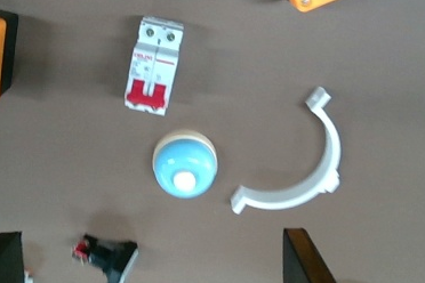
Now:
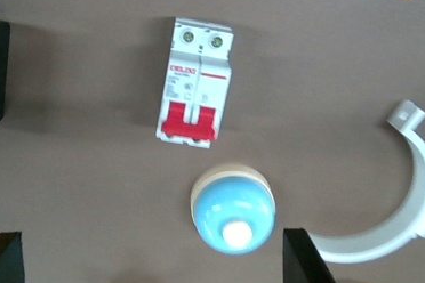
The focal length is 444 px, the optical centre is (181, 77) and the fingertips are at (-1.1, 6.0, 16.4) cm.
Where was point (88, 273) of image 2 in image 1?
[72, 212]
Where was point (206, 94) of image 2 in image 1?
[159, 75]
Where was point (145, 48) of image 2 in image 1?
[120, 38]
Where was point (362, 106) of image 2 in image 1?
[285, 89]
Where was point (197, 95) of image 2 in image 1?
[153, 75]
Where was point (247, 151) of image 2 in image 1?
[197, 120]
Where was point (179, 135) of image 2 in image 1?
[141, 104]
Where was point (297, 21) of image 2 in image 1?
[236, 22]
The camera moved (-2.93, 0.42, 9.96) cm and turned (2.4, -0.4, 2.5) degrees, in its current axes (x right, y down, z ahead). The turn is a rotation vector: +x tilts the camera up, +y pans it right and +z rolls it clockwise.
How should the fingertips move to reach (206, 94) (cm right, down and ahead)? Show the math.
Match in image 1: (159, 75)
Lens distortion: small
Without the rotation = (159, 75) rotated by (-2.4, 0.4, -2.5) degrees = (162, 94)
Shift in x = 162 − 206 = -44 px
Pixels from centre = 162 − 181 = -19 px
Depth = (focal length × move right − pixels from centre × move ahead) / shift = (444 × (-2.93) − (-19) × 9.96) / (-44) = (-1300.92 − (-189.24)) / (-44) = -1111.68 / (-44) = 25.3 cm
Right of the camera = (x − centre x) × depth / focal length = (206 − 181) × 25.3 / 444 = 1.4 cm
Down from the camera = (y − centre y) × depth / focal length = (94 − 77) × 25.3 / 444 = 1.0 cm
From the fingertips = (right, down, depth) − fingertips = (1.4, 1.0, 25.3) − (-1.1, 6.0, 16.4) = (2.5, -5.0, 8.9) cm
Between the fingers? no
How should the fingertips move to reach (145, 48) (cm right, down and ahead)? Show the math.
Match in image 1: (120, 38)
Lens distortion: small
Without the rotation = (120, 38) rotated by (-2.4, 0.4, -2.5) degrees = (122, 59)
Shift in x = 122 − 145 = -23 px
Pixels from centre = 122 − 181 = -59 px
Depth = (focal length × move right − pixels from centre × move ahead) / shift = (444 × (-2.93) − (-59) × 9.96) / (-23) = (-1300.92 − (-587.64)) / (-23) = -713.28 / (-23) = 31.0 cm
Right of the camera = (x − centre x) × depth / focal length = (145 − 181) × 31.0 / 444 = -2.5 cm
Down from the camera = (y − centre y) × depth / focal length = (48 − 77) × 31.0 / 444 = -2.0 cm
From the fingertips = (right, down, depth) − fingertips = (-2.5, -2.0, 31.0) − (-1.1, 6.0, 16.4) = (-1.4, -8.0, 14.6) cm
Between the fingers? no
